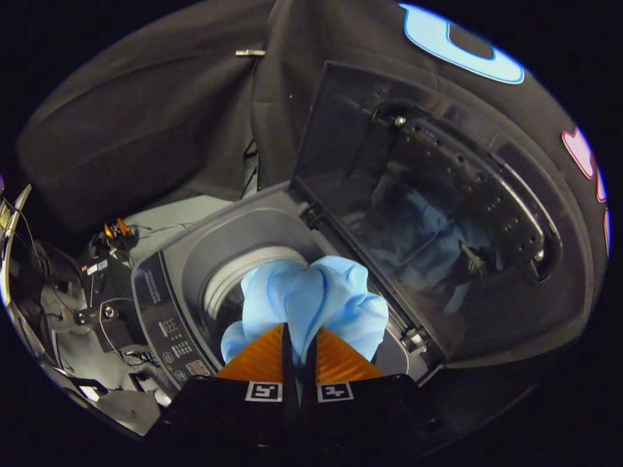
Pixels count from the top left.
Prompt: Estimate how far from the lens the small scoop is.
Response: not in the image

Prompt: What's the camera's distance to the spot at pixel column 248, row 215?
Response: 29.6 cm

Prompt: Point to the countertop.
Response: not in frame

Prompt: Find the depth of the grey top-loading washing machine at column 187, row 253.
Response: 24.5 cm

